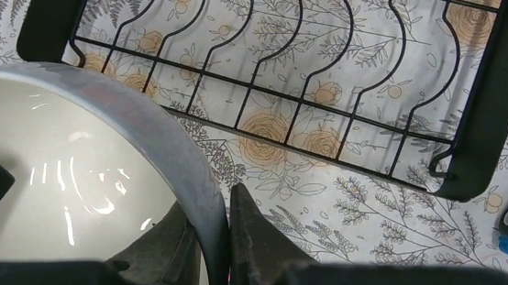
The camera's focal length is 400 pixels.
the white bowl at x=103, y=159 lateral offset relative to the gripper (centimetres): left 4.4
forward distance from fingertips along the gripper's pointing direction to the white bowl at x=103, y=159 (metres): 0.013
